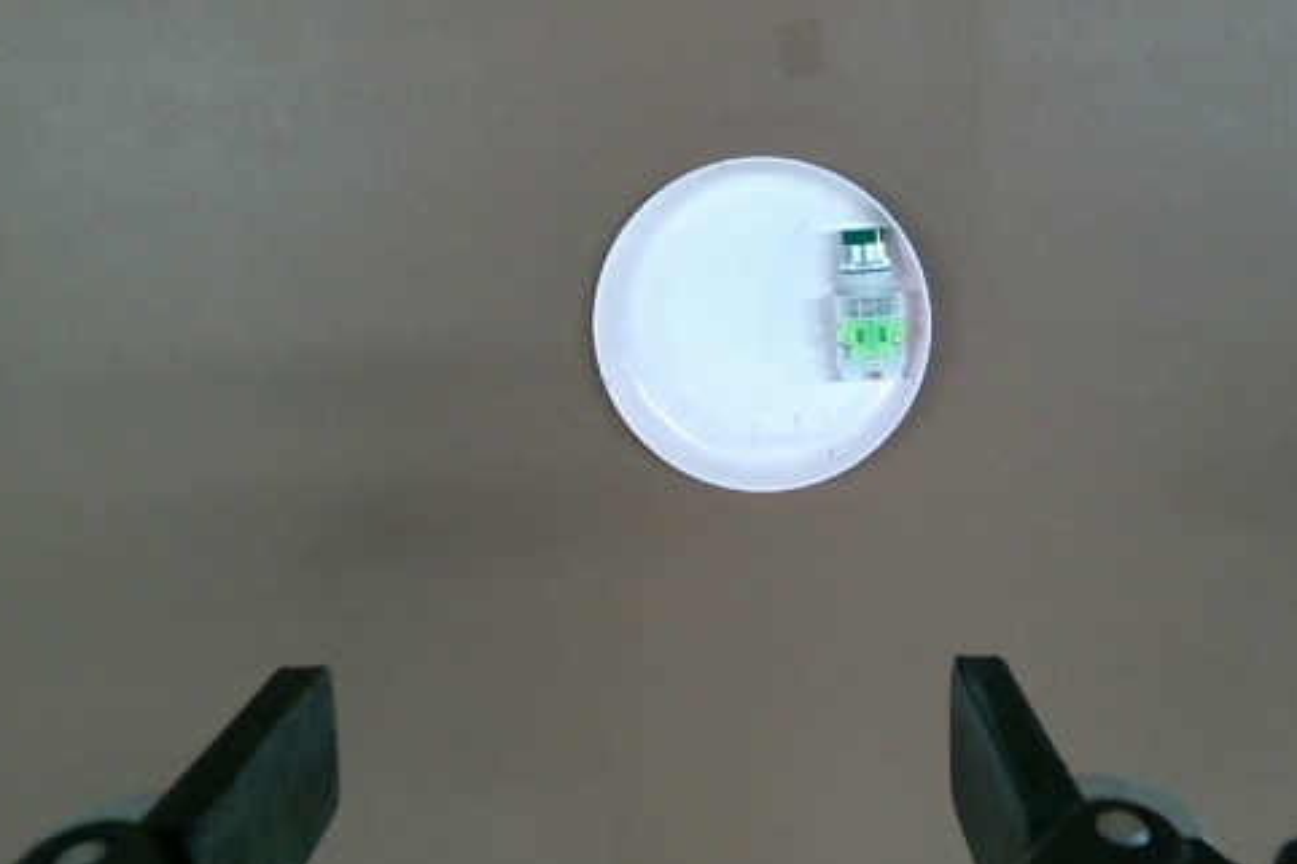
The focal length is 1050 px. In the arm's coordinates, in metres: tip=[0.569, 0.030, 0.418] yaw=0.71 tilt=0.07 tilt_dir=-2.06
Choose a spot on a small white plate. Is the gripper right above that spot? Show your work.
Small white plate: pixel (722, 270)
Spot straight below the gripper: (751, 313)
Error right in the image ≈ -0.015 m
Error up in the image ≈ 0.024 m
Image right, in the arm's axes = (cos(yaw), sin(yaw)) = (cos(0.71), sin(0.71)) = (0.758, 0.652)
Image up, in the arm's axes = (-sin(yaw), cos(yaw)) = (-0.652, 0.758)
Move = error right * image right + error up * image up = -0.015 * (0.758, 0.652) + 0.024 * (-0.652, 0.758) = (-0.027, 0.008) m
New position = tip + move = (0.569, 0.030) + (-0.027, 0.008) = (0.542, 0.038) m
Distance to move = sqrt((-0.027)^2 + 0.008^2) = 0.028 m
Lined up (within 0.02 m)? 0.028 >= 0.02, so no
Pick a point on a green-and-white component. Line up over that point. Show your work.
Green-and-white component: pixel (865, 305)
Spot straight below the gripper: (751, 313)
Error right in the image ≈ 0.062 m
Error up in the image ≈ 0.008 m
Image right, in the arm's axes = (cos(yaw), sin(yaw)) = (cos(0.71), sin(0.71)) = (0.758, 0.652)
Image up, in the arm's axes = (-sin(yaw), cos(yaw)) = (-0.652, 0.758)
Move = error right * image right + error up * image up = 0.062 * (0.758, 0.652) + 0.008 * (-0.652, 0.758) = (0.042, 0.046) m
New position = tip + move = (0.569, 0.030) + (0.042, 0.046) = (0.611, 0.076) m
Distance to move = sqrt(0.042^2 + 0.046^2) = 0.062 m
Lined up to begin with (within 0.02 m)? 0.062 >= 0.02, so no
